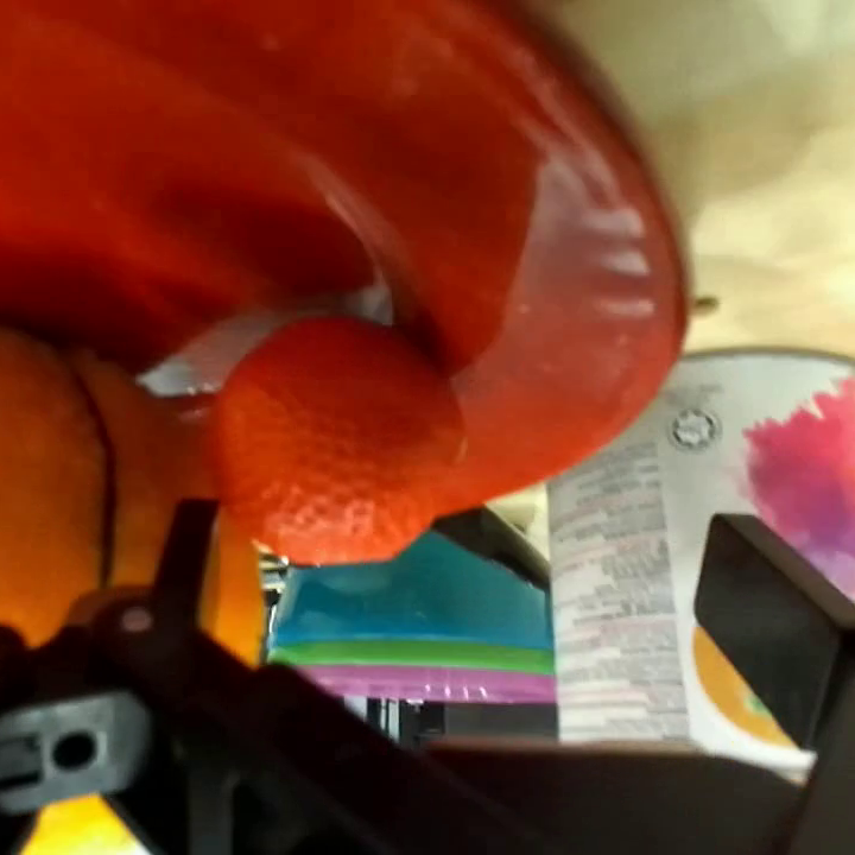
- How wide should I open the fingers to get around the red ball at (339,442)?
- Roughly 4 cm.
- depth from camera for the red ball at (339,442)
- That's 13 cm.
